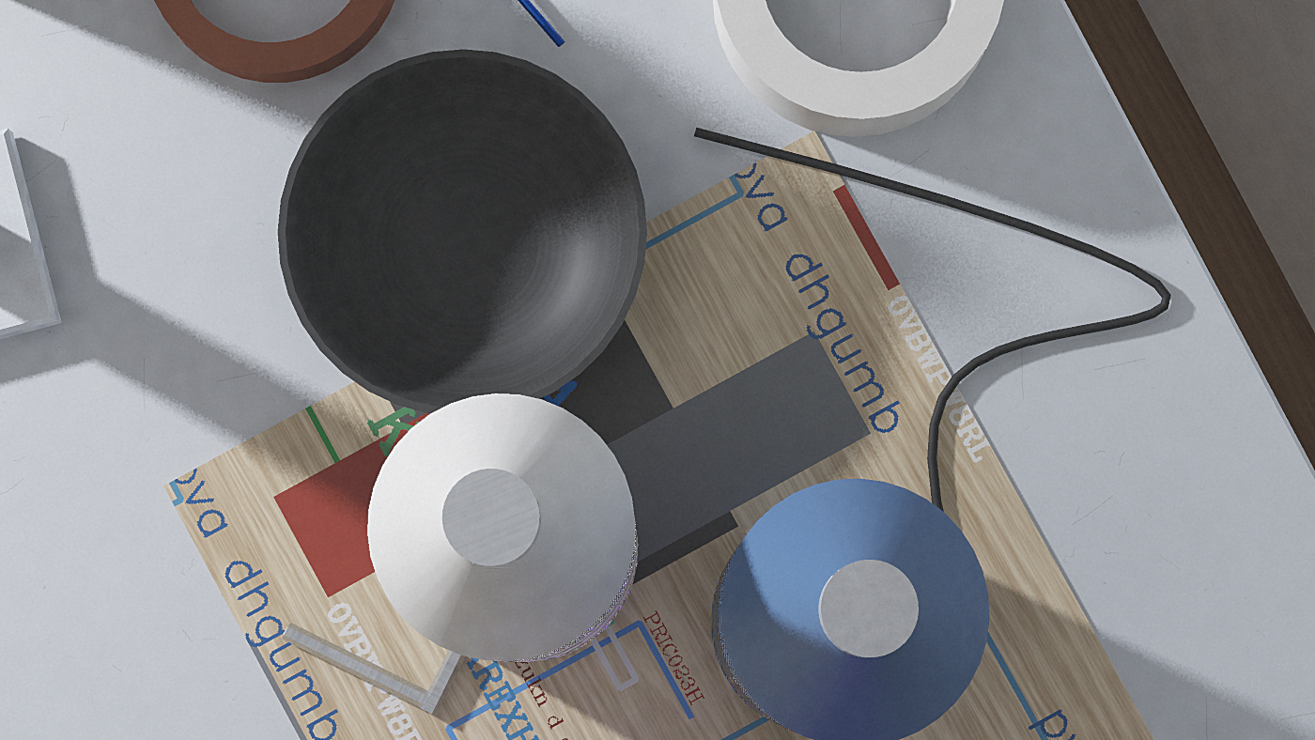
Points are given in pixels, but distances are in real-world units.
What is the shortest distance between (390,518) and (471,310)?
0.858 ft

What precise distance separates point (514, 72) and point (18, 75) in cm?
20.2

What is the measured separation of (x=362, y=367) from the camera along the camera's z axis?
1.409 m

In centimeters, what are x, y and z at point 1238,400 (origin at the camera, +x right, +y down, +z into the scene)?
(22.9, 1.2, 144.2)

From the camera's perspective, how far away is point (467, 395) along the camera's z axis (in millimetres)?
1415

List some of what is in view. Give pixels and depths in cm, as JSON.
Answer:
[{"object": "bowl", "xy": [461, 230], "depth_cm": 144.2}, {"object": "hex key", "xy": [378, 673], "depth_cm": 142.6}]

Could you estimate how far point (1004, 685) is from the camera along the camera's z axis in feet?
4.698

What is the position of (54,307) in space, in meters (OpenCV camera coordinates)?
(-0.236, -0.024, 1.432)

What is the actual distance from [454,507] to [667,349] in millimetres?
327

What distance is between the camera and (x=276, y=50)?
4.688 feet

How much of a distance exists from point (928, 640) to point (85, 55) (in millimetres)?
476

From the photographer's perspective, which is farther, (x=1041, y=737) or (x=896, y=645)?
(x=1041, y=737)

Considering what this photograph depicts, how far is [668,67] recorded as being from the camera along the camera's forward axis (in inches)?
57.19

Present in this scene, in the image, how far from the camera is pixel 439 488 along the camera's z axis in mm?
1162

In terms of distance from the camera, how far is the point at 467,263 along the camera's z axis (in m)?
1.441

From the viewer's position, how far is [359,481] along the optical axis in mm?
1438
